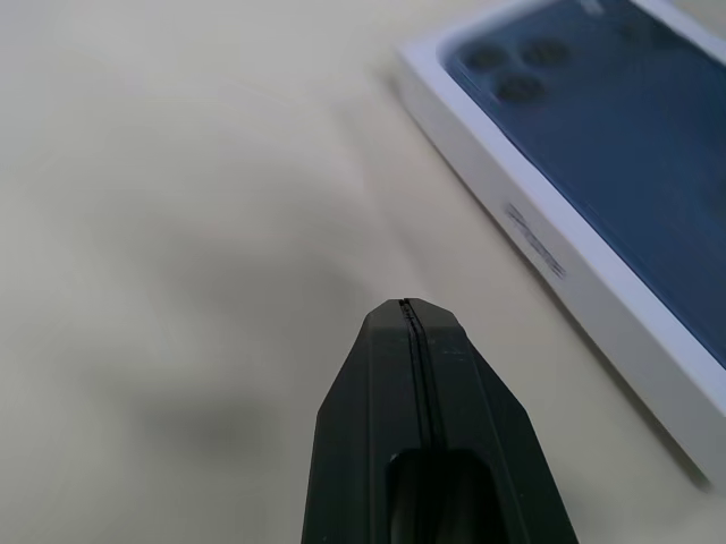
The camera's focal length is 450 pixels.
In the real scene, point (x=478, y=50) and point (x=615, y=319) are separated by 9 cm, point to point.
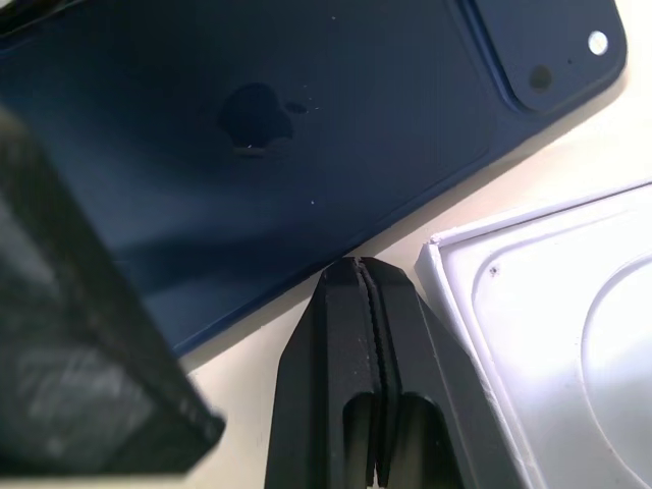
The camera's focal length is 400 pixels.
In the real scene, point (x=374, y=463) and point (x=304, y=278) are separated by 4 cm, point to point.
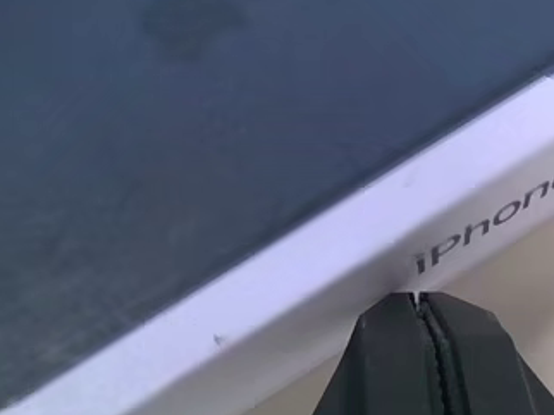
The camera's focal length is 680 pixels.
In the real scene, point (x=458, y=81) and point (x=203, y=161) are separated by 4 cm, point to point.
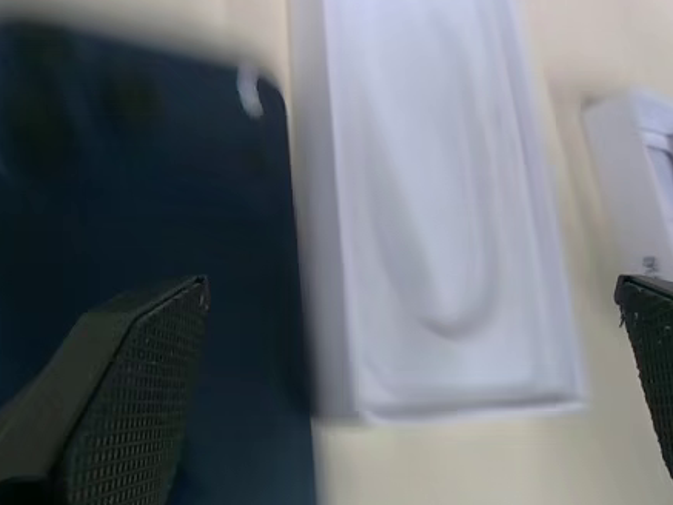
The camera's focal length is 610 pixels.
In the real scene, point (x=10, y=83) and point (x=565, y=351) are separated by 18 cm, point to point.
